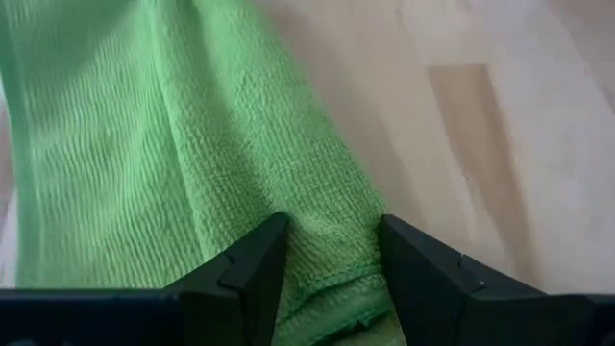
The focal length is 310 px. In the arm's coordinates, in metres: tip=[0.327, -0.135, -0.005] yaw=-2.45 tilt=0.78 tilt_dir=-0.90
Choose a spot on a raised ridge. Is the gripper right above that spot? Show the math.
Raised ridge: at (327, 252)
Where the gripper would land: (338, 229)
Offset right in the image ≈ -0.005 m
Offset up in the image ≈ -0.009 m
Image right, in the arm's axes = (cos(yaw), sin(yaw)) = (cos(-2.45), sin(-2.45)) = (-0.770, -0.638)
Image up, in the arm's axes = (-sin(yaw), cos(yaw)) = (0.638, -0.770)
Move = offset right × image right + offset up × image up = -0.005 × (-0.770, -0.638) + (-0.009) × (0.638, -0.770) = (-0.002, 0.010) m
New position = tip + move = (0.327, -0.135) + (-0.002, 0.010) = (0.325, -0.125) m
Distance to move = √((-0.002)² + 0.010²) = 0.010 m
Lined up (within 0.02 m)? 0.010 < 0.02, so yes
